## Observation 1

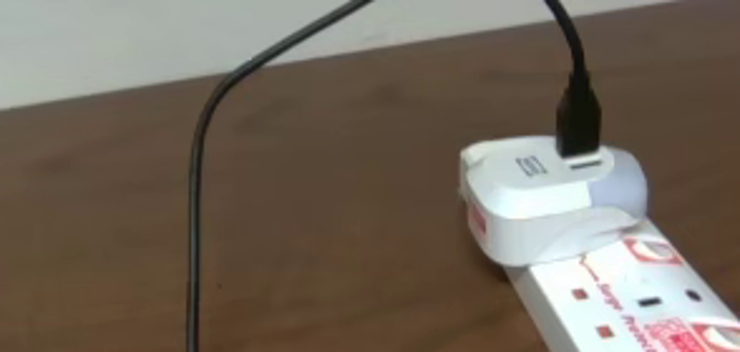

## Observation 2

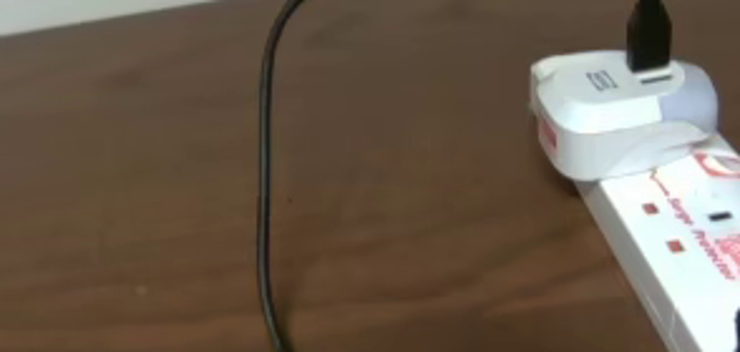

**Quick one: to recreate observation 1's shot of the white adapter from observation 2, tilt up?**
yes

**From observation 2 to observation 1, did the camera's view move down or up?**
up

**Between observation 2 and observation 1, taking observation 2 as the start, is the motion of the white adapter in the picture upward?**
no

